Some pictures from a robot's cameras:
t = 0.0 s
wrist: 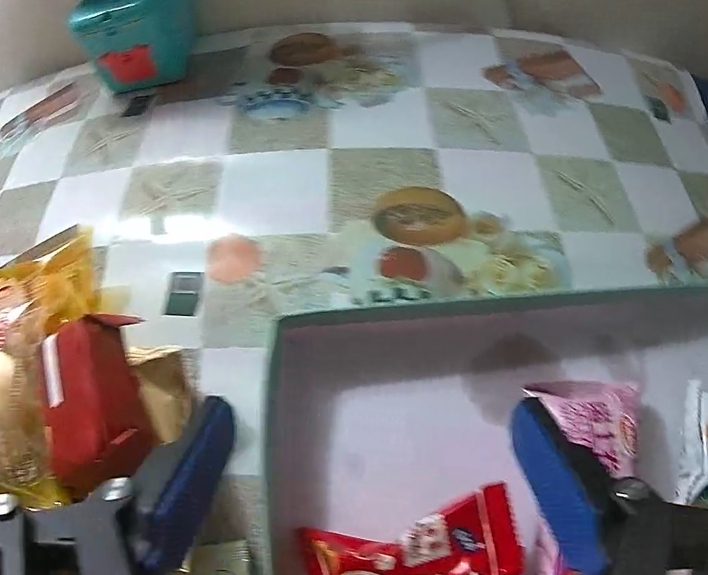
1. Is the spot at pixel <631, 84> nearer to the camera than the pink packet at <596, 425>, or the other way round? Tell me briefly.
the pink packet at <596, 425>
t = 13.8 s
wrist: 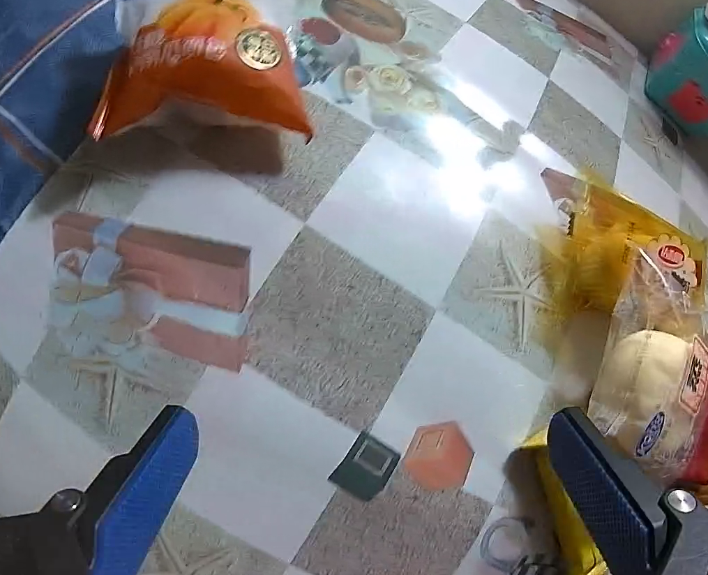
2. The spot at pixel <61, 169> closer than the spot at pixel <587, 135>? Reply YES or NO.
YES
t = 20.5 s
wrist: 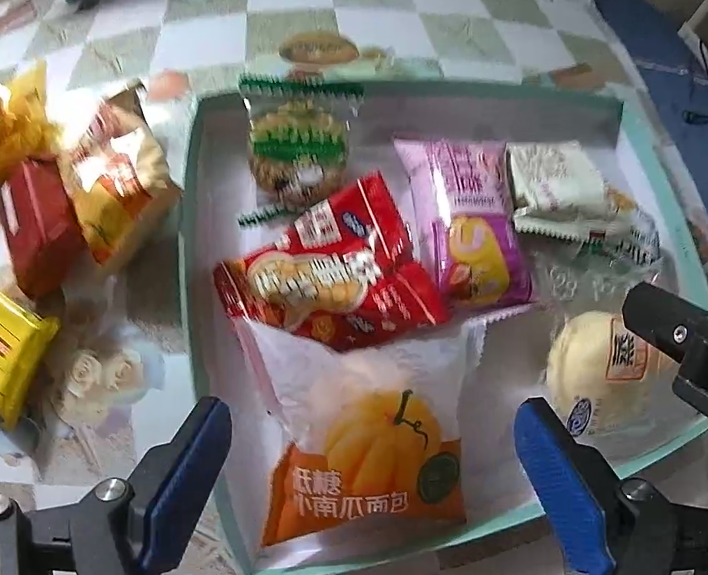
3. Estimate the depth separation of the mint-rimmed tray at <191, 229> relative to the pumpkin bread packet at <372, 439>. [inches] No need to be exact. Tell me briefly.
About 2 inches further away.
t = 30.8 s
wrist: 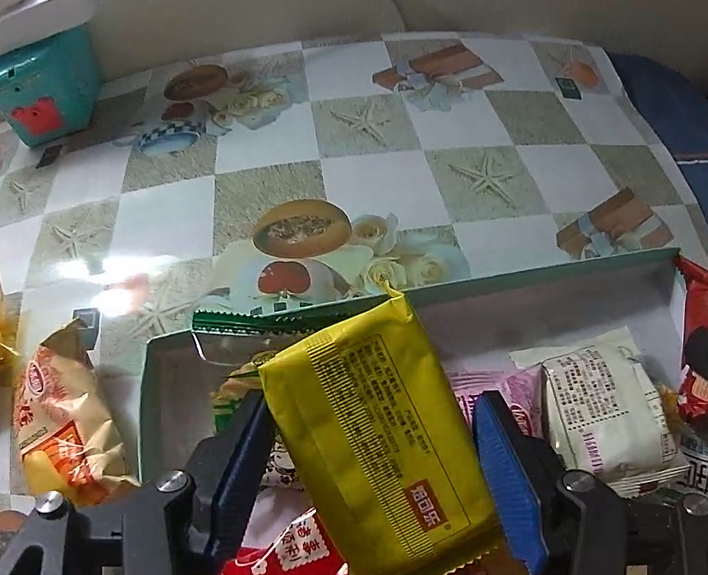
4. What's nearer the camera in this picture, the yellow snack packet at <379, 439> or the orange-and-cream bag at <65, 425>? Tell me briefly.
Looks like the yellow snack packet.
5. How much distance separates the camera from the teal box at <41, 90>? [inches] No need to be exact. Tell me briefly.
Roughly 9 inches.
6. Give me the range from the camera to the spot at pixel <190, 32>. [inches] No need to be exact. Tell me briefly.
Around 12 inches.
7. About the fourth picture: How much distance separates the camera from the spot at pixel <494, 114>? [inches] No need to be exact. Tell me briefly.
The spot at pixel <494, 114> sits about 11 inches away.
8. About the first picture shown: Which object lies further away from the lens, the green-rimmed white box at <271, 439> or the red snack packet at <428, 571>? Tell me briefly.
I think the green-rimmed white box.
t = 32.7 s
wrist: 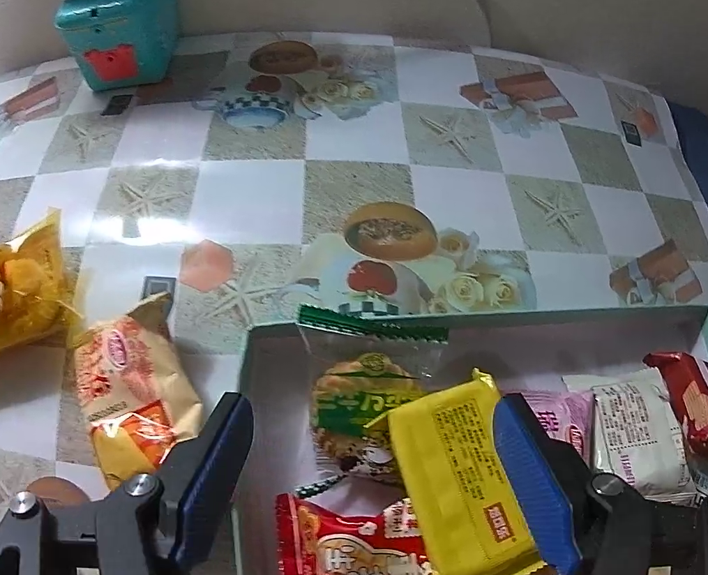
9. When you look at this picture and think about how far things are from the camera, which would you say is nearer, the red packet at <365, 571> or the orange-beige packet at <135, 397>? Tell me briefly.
The nearer one is the red packet.
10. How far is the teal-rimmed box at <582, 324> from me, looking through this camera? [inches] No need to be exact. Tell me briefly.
Depth: 8 inches.
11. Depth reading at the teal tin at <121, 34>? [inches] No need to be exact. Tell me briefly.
About 9 inches from the camera.
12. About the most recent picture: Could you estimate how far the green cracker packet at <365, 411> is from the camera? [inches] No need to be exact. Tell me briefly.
I'd estimate 7 inches.
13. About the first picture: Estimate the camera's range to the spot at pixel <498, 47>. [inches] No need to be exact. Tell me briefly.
Estimated at 12 inches.
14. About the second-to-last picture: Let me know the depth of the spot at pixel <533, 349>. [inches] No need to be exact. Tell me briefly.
That's 8 inches.
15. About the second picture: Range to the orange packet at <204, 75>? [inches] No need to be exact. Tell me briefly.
Roughly 6 inches from the viewpoint.
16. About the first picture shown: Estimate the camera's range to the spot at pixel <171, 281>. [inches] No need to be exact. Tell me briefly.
The depth is 9 inches.
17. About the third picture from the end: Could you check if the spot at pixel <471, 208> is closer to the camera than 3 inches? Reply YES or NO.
NO
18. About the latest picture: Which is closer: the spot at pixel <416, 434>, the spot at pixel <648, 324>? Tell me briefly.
It's the spot at pixel <416, 434>.
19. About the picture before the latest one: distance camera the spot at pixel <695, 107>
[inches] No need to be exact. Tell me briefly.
Its depth is about 13 inches.
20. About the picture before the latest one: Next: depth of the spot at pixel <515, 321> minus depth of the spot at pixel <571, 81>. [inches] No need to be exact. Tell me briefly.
About -4 inches.
